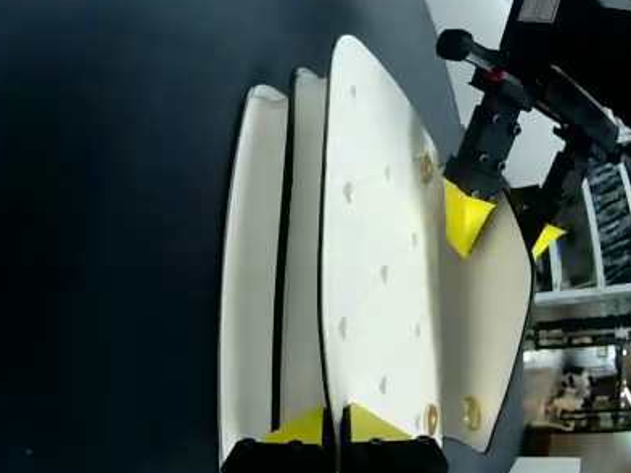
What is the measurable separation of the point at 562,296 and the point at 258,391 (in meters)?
2.40

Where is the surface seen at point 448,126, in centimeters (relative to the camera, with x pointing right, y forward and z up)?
(16.5, 39.5, 14.4)

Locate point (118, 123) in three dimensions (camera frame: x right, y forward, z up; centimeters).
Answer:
(-7.8, 11.5, 4.7)

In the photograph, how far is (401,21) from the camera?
372mm

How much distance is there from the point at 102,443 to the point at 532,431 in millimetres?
4522

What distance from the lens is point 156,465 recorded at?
3.80 inches

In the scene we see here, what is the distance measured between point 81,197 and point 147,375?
69mm

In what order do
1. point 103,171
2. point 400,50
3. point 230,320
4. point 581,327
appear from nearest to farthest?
point 103,171, point 230,320, point 400,50, point 581,327

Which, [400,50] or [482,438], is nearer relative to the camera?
[482,438]

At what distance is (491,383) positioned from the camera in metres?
0.16

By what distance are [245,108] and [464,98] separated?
0.40 meters

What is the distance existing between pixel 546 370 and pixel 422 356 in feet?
13.57

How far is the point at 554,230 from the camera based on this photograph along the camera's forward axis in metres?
0.18

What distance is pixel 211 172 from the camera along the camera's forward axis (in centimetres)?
14.4

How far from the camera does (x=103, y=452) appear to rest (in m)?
0.08

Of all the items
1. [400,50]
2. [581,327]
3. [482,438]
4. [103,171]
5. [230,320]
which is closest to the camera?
[103,171]

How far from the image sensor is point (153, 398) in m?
0.10

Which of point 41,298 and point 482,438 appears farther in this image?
point 482,438

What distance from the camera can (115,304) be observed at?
103mm

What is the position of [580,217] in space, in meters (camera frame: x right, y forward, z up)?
(1.939, 1.964, 0.204)

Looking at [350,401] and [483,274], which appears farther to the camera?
[483,274]

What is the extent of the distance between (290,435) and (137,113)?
131 millimetres

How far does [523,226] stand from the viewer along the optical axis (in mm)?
185
